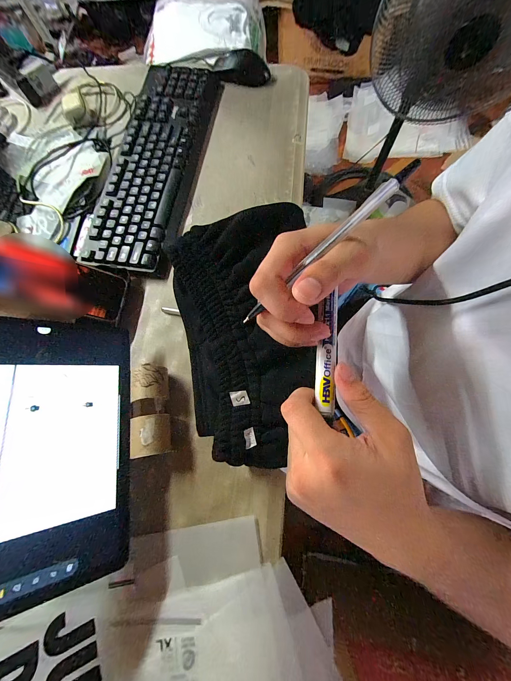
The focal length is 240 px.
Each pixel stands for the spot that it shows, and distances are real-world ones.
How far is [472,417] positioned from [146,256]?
0.45 meters

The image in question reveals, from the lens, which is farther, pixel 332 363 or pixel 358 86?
pixel 358 86

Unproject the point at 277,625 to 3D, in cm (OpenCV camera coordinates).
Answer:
(2.2, 28.2, 24.0)

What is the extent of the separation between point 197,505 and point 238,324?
212mm

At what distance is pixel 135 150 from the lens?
42.5cm

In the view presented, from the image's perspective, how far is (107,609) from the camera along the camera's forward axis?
0.810 ft

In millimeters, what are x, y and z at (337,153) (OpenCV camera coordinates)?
(502, -1146, 1484)

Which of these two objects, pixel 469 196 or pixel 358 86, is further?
pixel 358 86

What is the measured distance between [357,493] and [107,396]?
0.27 meters

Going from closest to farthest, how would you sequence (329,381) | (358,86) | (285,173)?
(329,381) → (285,173) → (358,86)

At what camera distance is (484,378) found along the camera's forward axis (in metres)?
0.23

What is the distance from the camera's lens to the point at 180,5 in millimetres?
670

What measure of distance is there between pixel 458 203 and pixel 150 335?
0.40m

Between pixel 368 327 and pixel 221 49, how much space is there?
0.83 meters

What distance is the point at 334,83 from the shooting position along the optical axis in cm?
170.6

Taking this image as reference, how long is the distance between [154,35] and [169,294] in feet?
2.92

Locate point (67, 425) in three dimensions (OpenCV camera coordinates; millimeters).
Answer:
(-192, 87, 248)

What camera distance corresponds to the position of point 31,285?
30.9cm

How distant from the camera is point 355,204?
1.21 m

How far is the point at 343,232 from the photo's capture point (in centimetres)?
15.4

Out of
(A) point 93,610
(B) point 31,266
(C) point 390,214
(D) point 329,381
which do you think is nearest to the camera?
(D) point 329,381

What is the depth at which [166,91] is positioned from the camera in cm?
46.0

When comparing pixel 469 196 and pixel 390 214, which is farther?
pixel 390 214
